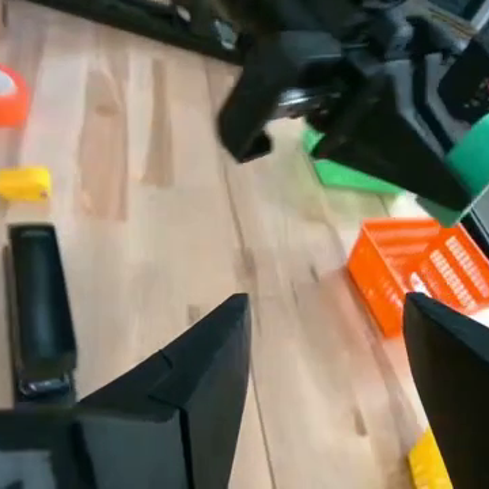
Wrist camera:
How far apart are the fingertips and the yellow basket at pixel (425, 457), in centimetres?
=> 26.4 cm
